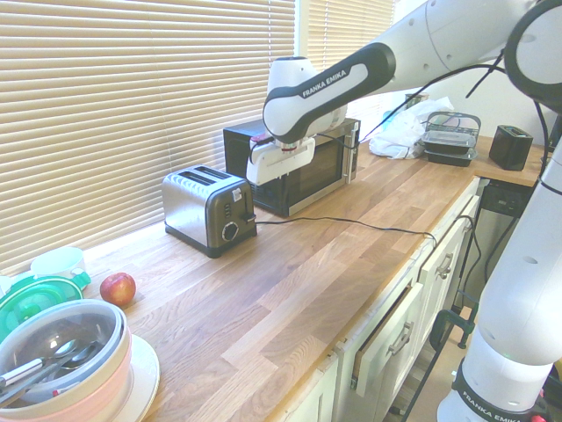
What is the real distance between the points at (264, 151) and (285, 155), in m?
0.073
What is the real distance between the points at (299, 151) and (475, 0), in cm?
47.1
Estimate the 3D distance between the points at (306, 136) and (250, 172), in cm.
17.2
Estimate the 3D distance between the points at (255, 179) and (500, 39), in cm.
48.2
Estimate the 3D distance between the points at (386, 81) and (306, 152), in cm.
36.6
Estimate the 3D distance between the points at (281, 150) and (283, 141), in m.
0.141
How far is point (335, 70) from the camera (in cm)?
53.2
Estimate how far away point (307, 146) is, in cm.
85.3
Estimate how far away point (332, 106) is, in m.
0.556
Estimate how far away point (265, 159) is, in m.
0.756
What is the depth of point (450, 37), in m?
0.449
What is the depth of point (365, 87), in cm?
51.6
